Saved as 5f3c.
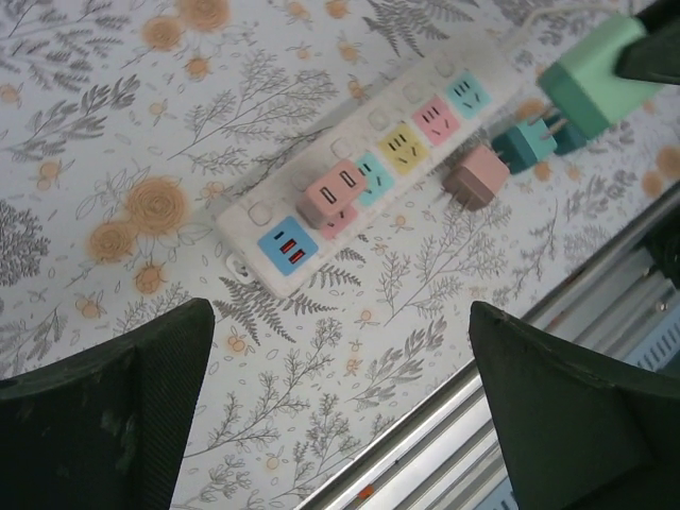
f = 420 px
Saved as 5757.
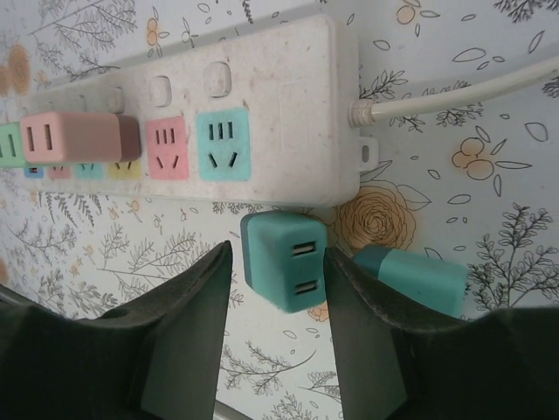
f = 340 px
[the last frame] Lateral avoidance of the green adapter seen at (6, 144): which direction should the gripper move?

right

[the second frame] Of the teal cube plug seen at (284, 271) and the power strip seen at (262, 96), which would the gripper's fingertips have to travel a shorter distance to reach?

the teal cube plug

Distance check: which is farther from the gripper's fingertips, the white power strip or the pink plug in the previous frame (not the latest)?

the white power strip

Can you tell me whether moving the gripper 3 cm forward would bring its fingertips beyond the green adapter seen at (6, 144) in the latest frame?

no

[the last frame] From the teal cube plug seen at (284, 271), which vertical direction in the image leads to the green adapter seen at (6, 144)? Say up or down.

up

